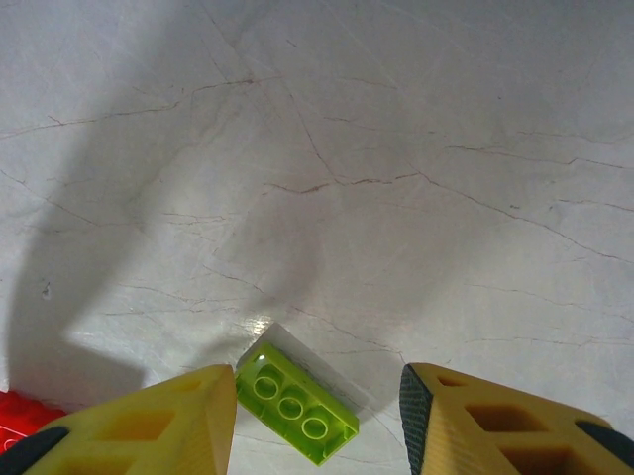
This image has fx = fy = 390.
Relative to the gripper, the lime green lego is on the left.
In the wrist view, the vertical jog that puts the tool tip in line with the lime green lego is 0.081 metres down.
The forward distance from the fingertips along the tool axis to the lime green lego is 0.071 metres.
